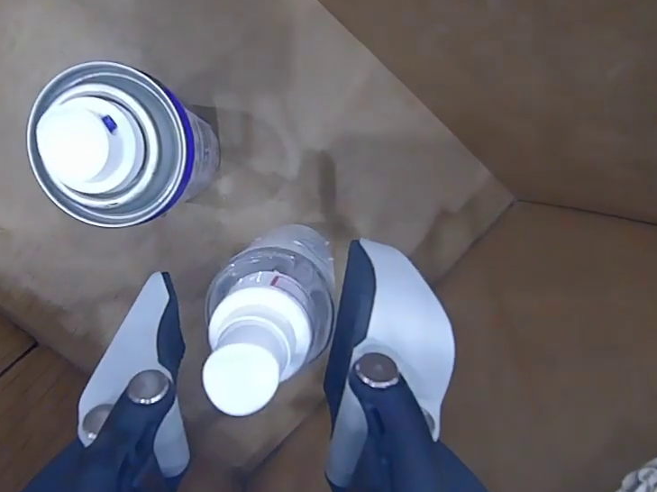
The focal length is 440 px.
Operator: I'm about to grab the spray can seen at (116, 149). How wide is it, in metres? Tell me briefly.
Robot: Roughly 0.048 m.
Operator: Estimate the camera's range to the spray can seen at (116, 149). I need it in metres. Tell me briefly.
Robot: It's about 0.106 m away.
